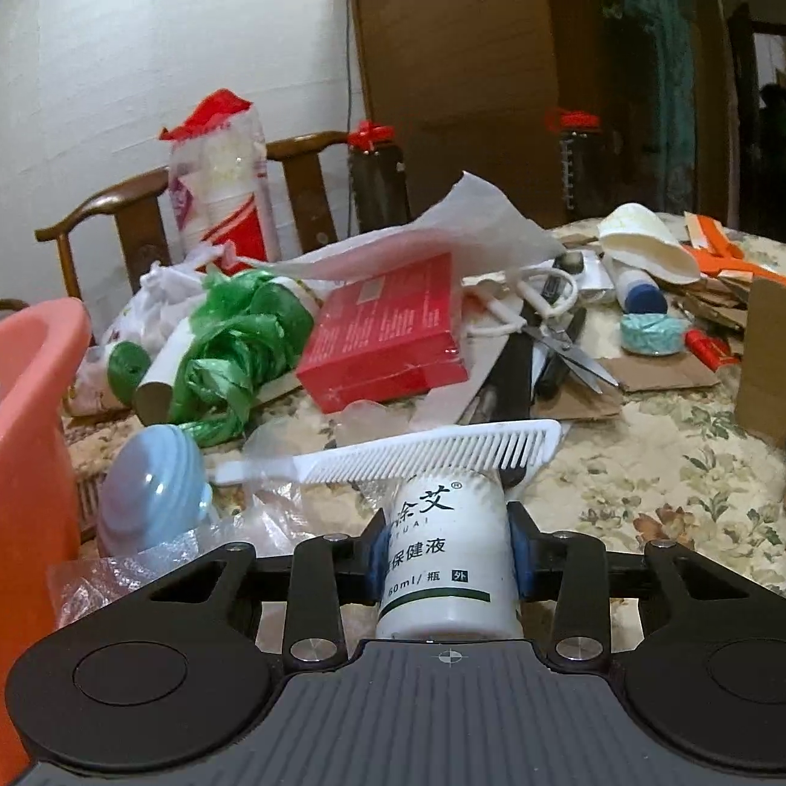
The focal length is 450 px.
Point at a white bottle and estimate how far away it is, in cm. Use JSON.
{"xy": [450, 580], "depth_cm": 9.9}
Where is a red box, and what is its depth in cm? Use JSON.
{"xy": [383, 339], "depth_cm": 23.0}
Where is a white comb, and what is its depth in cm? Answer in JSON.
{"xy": [520, 443], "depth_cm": 14.2}
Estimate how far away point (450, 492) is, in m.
0.129
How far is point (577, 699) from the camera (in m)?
0.049
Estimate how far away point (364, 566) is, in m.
0.099
